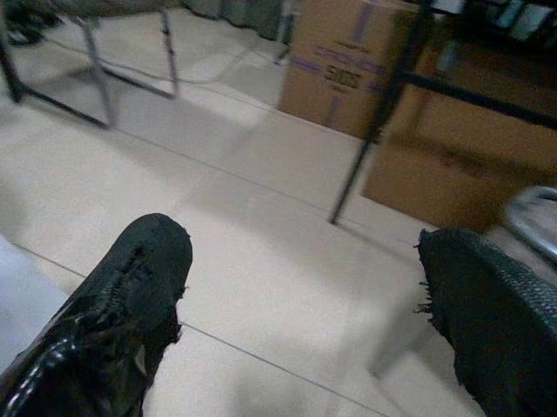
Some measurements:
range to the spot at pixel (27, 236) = 854 millimetres.
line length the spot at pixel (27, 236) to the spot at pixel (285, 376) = 683 millimetres.
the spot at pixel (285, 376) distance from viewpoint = 714 millimetres.
